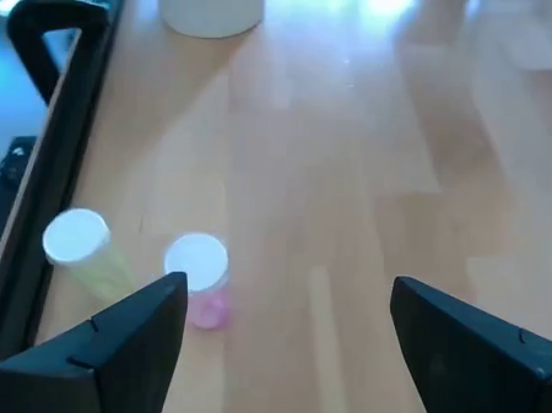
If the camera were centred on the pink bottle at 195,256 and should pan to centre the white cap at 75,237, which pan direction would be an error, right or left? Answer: right
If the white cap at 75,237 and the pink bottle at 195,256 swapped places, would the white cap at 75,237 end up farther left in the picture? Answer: no
